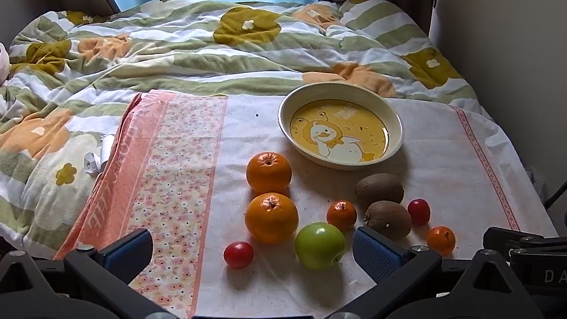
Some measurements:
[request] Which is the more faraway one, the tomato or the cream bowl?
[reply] cream bowl
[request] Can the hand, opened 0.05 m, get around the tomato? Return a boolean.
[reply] true
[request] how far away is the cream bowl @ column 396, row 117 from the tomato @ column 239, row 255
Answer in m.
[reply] 0.334
